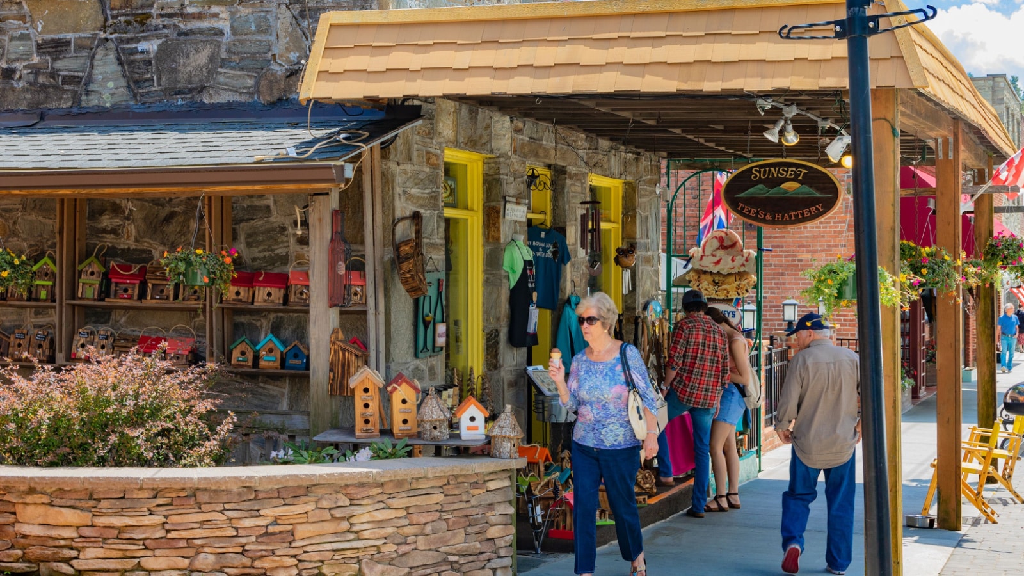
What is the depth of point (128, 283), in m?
8.133
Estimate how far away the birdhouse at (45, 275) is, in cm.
839.1
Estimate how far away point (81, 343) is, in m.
8.289
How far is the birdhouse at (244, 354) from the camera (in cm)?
783.2
